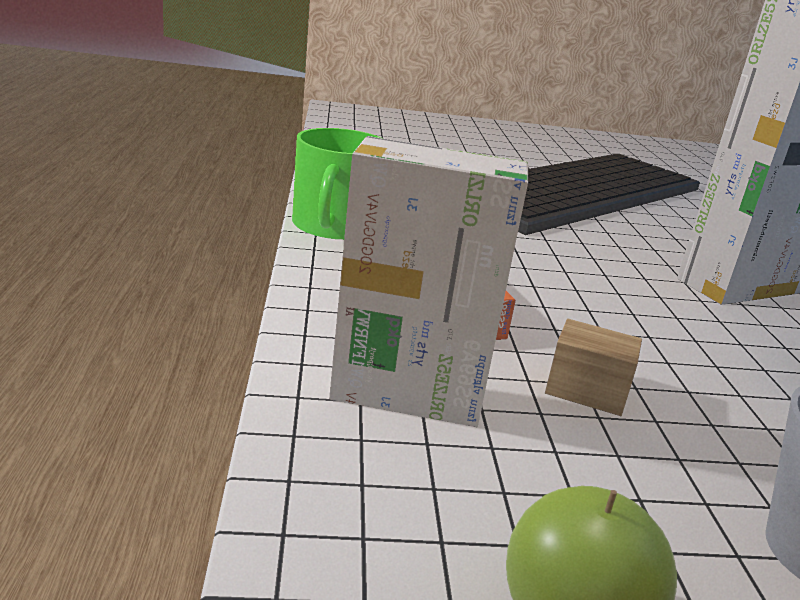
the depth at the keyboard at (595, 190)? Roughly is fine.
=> Approx. 87 centimeters.
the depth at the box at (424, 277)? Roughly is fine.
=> Approx. 41 centimeters.
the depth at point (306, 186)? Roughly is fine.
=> Approx. 68 centimeters.
